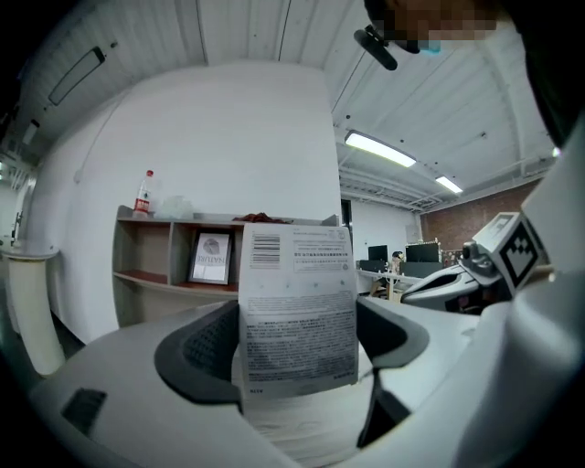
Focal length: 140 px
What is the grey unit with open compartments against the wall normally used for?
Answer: It is used for storing and displaying things.
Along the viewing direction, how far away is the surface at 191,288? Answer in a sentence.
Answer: Along the camera's viewing axis, the surface at 191,288 is 14.2 inches out.
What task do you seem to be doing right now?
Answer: Gripping a printed package
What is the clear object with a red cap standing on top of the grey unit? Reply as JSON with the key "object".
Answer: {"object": "bottle"}
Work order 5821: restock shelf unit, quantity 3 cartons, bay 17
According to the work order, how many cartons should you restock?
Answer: 3 cartons
